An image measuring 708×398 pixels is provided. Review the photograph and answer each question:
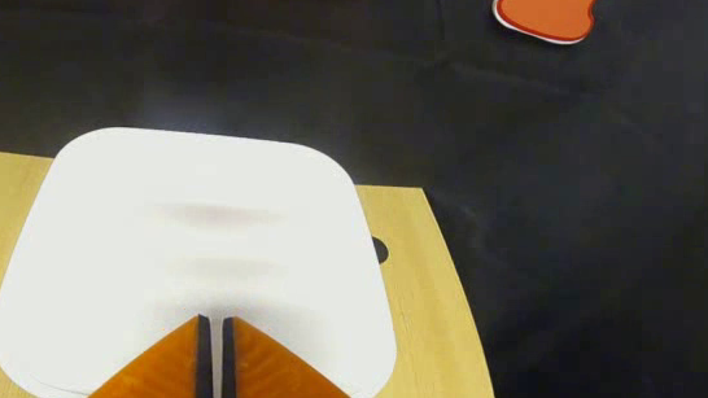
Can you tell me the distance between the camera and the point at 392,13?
373 mm

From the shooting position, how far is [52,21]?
286 mm

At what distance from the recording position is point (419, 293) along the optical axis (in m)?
0.591

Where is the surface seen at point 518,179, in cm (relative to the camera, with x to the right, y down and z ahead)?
(28.4, -2.7, 67.2)

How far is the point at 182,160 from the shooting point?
0.268 metres

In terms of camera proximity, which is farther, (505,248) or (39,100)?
(505,248)

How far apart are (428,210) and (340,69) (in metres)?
0.369

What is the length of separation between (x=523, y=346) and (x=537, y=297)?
15.7 centimetres

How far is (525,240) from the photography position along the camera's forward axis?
71.8cm

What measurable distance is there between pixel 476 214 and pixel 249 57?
0.518m

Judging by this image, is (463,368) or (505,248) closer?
(463,368)

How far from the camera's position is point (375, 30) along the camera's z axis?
389mm

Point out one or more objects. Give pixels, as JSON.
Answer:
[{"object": "white desktop bin", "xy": [193, 257]}]

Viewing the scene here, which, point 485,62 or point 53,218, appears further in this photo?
point 485,62

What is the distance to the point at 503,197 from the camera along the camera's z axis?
2.293 feet

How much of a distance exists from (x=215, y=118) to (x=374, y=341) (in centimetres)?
37.4

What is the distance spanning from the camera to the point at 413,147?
23.49 inches

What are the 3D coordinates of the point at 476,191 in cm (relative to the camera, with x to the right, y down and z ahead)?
(21.9, -0.9, 71.7)
